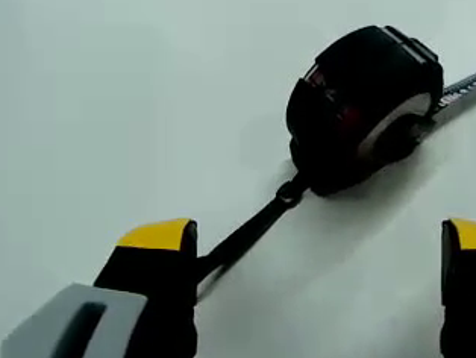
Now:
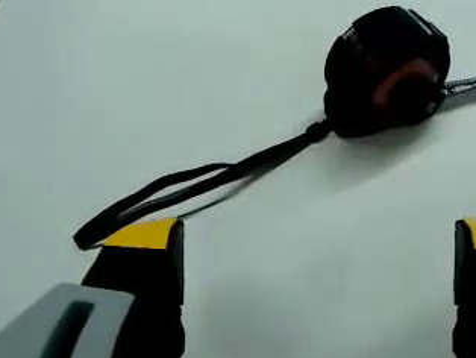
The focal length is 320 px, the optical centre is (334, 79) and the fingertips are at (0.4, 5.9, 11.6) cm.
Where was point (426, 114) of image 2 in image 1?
[416, 144]
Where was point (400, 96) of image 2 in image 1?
[386, 139]
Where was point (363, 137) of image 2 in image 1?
[346, 189]
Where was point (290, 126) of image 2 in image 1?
[257, 190]
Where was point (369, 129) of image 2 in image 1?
[353, 180]
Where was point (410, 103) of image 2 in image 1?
[398, 142]
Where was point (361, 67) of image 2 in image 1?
[338, 121]
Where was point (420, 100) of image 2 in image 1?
[410, 135]
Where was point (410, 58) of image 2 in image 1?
[399, 101]
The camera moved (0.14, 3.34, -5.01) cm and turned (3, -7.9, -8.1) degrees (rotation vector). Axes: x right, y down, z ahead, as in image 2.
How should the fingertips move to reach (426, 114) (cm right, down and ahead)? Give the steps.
In image 1: (416, 144)
Lens distortion: small
Without the rotation = (416, 144) rotated by (-3, 7.9, 8.1) degrees = (454, 180)
Disparity in y = 180 - 114 = 66 px
Pixels from centre = 180 - 79 = 101 px
Depth = (focal length * move down - pixels from centre * move ahead) / disparity = (320 * 3.34 - 101 * (-5.01)) / 66 = (1068.8 - (-506.01)) / 66 = 1574.81 / 66 = 23.9 cm
Right of the camera: about 7.1 cm
Down from the camera: about 2.7 cm
Offset = (right, down, depth) - fingertips = (7.1, 2.7, 23.9) - (0.4, 5.9, 11.6) = (6.7, -3.2, 12.3) cm
Would the fingertips close on that exact spot? no
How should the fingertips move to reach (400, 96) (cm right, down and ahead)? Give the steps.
In image 1: (386, 139)
Lens distortion: small
Without the rotation = (386, 139) rotated by (-3, 7.9, 8.1) degrees = (423, 169)
Disparity in y = 169 - 96 = 73 px
Pixels from centre = 169 - 79 = 90 px
Depth = (focal length * move down - pixels from centre * move ahead) / disparity = (320 * 3.34 - 90 * (-5.01)) / 73 = (1068.8 - (-450.9)) / 73 = 1519.7 / 73 = 20.8 cm
Right of the camera = (x - centre x) * depth / focal length = (400 - 334) * 20.8 / 320 = 4.3 cm
Down from the camera = (y - centre y) * depth / focal length = (96 - 79) * 20.8 / 320 = 1.1 cm
Offset = (right, down, depth) - fingertips = (4.3, 1.1, 20.8) - (0.4, 5.9, 11.6) = (3.9, -4.8, 9.2) cm
Would the fingertips close on that exact spot? no
